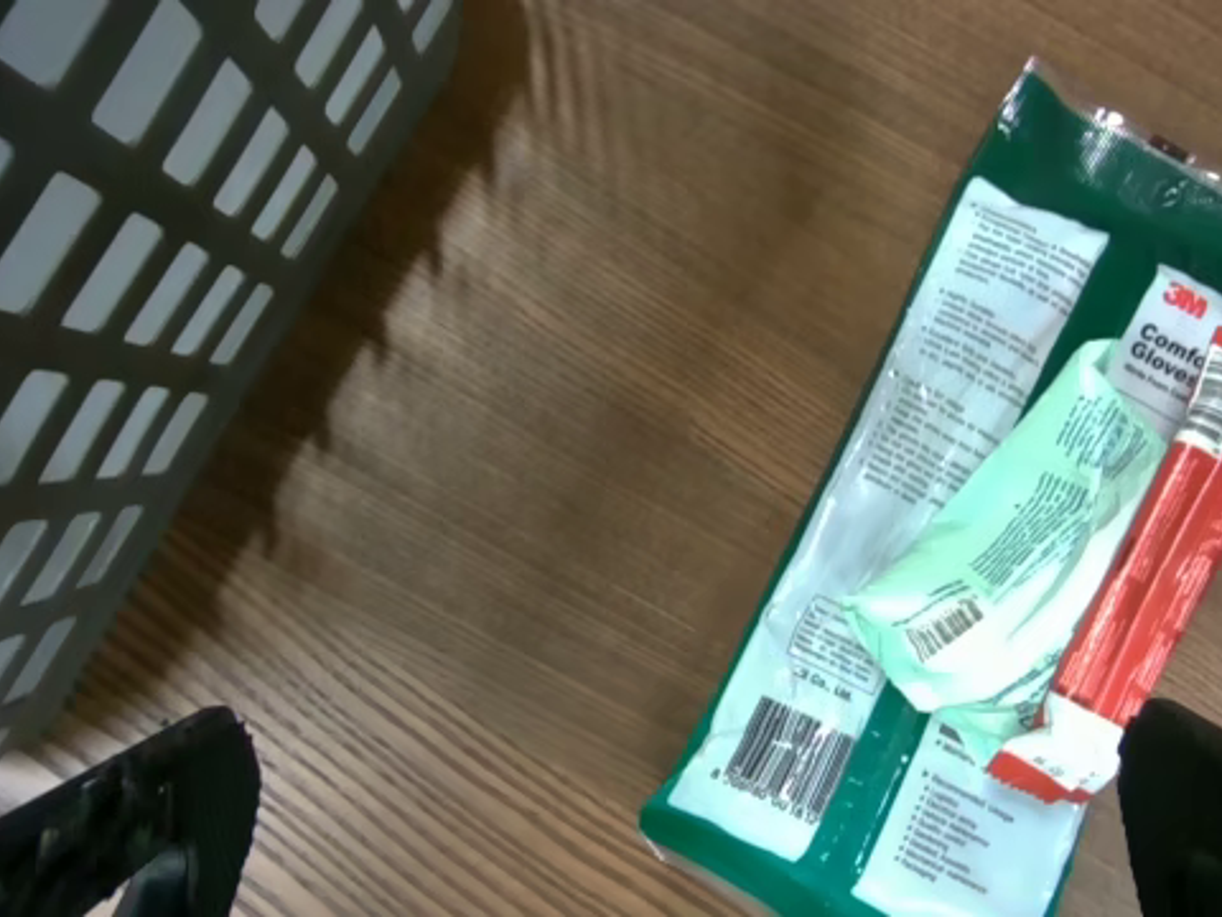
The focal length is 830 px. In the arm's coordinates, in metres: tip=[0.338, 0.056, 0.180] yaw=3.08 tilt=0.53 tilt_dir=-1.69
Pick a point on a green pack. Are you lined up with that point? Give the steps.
Green pack: at (831, 806)
Spot straight below the gripper: (668, 599)
Gap right in the picture ≈ 0.054 m
Gap up in the picture ≈ -0.066 m
Picture right, in the arm's axes = (cos(yaw), sin(yaw)) = (cos(3.08), sin(3.08)) = (-0.998, 0.062)
Picture up, in the arm's axes = (-sin(yaw), cos(yaw)) = (-0.062, -0.998)
Move = gap right × picture right + gap up × picture up = 0.054 × (-0.998, 0.062) + (-0.066) × (-0.062, -0.998) = (-0.050, 0.069) m
Goal = tip + move = (0.338, 0.056) + (-0.050, 0.069) = (0.288, 0.125) m
Length of the move = √((-0.050)² + 0.069²) = 0.085 m
Lined up (within 0.02 m)? 0.085 ≥ 0.02, so no
